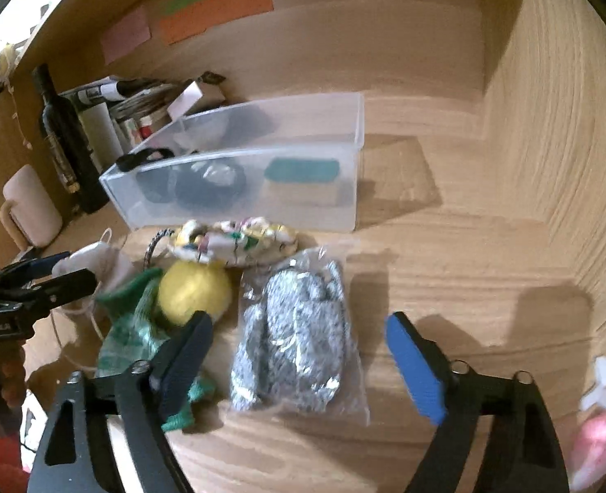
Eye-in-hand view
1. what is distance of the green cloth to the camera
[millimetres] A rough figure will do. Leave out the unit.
119
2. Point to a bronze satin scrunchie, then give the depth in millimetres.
not in view
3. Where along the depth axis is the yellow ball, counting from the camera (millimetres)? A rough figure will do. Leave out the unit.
126
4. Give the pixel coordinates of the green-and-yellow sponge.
(301,171)
